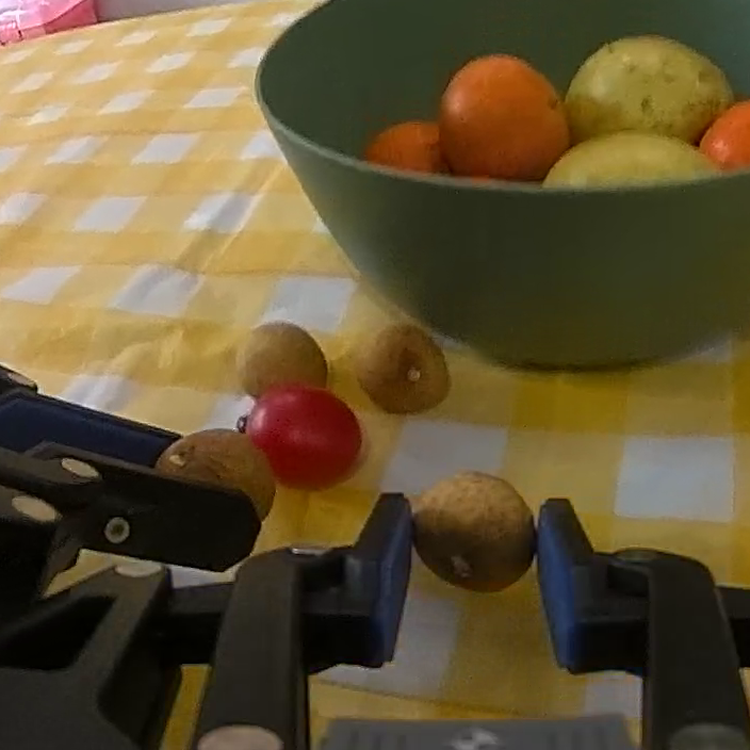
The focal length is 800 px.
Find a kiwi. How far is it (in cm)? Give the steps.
Pixel: (474, 531)
Opposite edges: (473, 472), (473, 590)
Apparent size = 590 − 472 = 118 px
Physical size ≈ 2.2 cm
Distance from the camera = focal length × physical size ÷ apparent size = 800 × 2.2 ÷ 118 = 14.9 cm
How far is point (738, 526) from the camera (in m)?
0.188
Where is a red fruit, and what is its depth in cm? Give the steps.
Pixel: (308, 435)
Opposite edges: (274, 387), (340, 481)
Apparent size = √((340 − 274)² + (481 − 387)²) = 115 px
Physical size ≈ 3.1 cm
Distance from the camera = focal length × physical size ÷ apparent size = 800 × 3.1 ÷ 115 = 21.6 cm
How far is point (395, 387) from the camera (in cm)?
22.0
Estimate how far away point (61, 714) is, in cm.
5.5
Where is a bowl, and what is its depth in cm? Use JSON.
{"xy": [521, 271], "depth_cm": 18.6}
